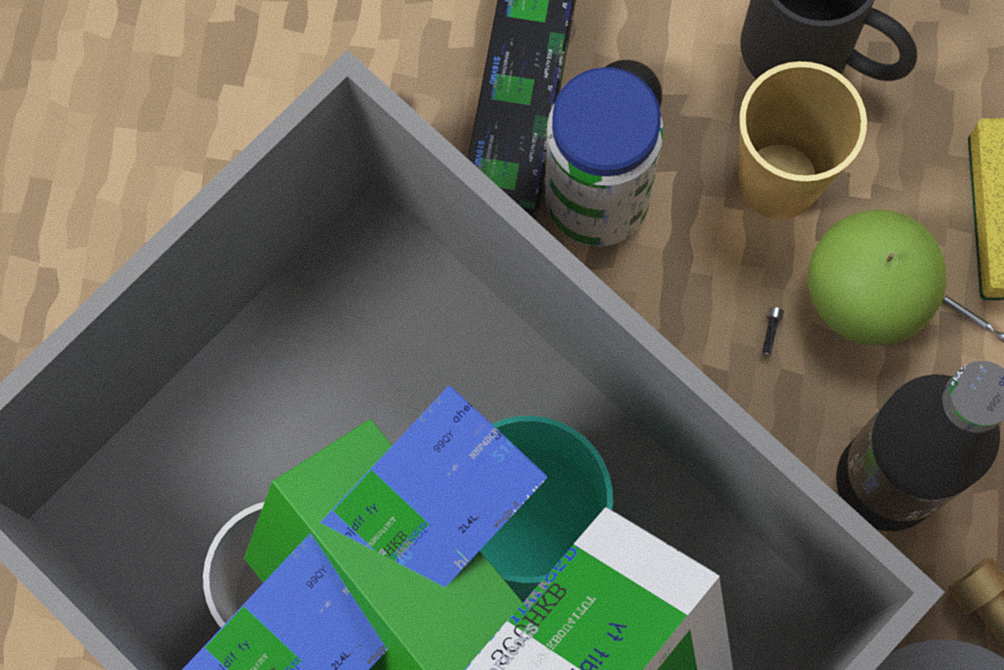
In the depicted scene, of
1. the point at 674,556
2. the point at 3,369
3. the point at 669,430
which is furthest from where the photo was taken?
the point at 3,369

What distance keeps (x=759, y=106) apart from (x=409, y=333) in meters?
0.240

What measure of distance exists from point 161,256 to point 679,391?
26.7cm

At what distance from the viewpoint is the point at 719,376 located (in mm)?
1094

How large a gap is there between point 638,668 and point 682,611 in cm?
3.3

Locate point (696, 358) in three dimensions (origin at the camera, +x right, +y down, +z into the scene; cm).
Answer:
(11.3, 1.3, 109.7)

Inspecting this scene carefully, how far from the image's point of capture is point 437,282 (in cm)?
110.7

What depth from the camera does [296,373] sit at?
1.094 m

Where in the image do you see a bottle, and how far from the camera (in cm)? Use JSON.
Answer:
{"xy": [924, 446], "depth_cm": 91.2}

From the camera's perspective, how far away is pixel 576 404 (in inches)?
42.82

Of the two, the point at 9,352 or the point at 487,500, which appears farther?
the point at 9,352

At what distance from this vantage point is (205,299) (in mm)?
1040

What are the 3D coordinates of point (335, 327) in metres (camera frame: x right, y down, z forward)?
(-0.097, -0.004, 1.101)

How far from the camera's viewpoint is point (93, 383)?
0.996 m

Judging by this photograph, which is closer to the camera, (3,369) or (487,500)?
(487,500)

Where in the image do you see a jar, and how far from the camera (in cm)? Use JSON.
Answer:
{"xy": [602, 156], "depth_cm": 98.2}

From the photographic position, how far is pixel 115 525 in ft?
3.523

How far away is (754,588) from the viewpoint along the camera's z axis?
1.061 meters

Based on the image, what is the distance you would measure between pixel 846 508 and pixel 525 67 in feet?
1.137
